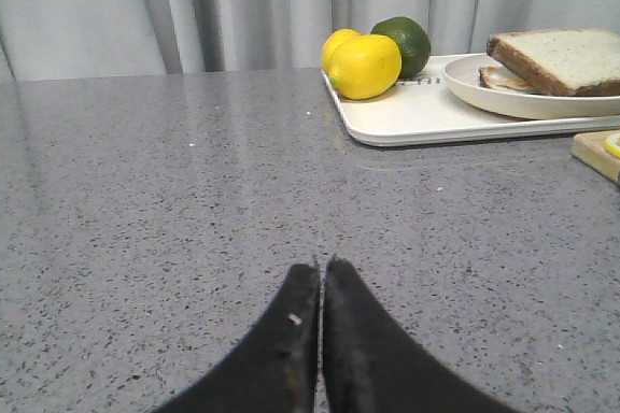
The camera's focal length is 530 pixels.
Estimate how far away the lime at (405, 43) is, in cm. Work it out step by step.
Real size ≈ 6.7 cm
Edges: (390, 19), (421, 69)
Size in pixels = √((421 - 390)² + (69 - 19)²) = 59 px
Distance from the camera = focal length × real size / size in pixels = 530 × 6.7 / 59 = 60.2 cm
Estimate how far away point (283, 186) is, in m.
0.36
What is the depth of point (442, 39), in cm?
70.9
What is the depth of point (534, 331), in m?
0.22
